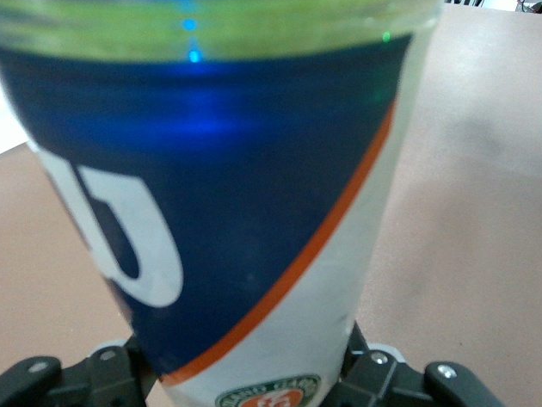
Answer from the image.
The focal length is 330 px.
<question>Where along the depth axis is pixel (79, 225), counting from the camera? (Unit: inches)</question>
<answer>Approx. 2.6 inches.</answer>
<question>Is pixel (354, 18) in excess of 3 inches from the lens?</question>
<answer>No.</answer>
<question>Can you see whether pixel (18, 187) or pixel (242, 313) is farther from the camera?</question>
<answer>Pixel (18, 187).</answer>
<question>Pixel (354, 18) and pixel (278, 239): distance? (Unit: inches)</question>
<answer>Approx. 1.5 inches.</answer>
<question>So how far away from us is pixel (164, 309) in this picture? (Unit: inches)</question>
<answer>Approx. 2.7 inches.</answer>
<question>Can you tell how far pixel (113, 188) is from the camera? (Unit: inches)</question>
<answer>Approx. 2.2 inches.</answer>
